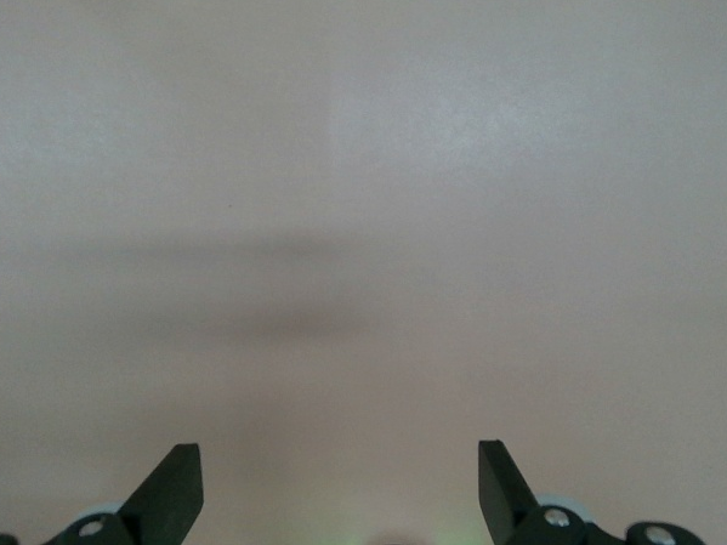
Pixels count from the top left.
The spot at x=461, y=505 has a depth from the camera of 27 in.
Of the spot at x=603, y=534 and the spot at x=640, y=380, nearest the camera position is the spot at x=603, y=534.
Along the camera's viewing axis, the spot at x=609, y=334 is 25 in out.
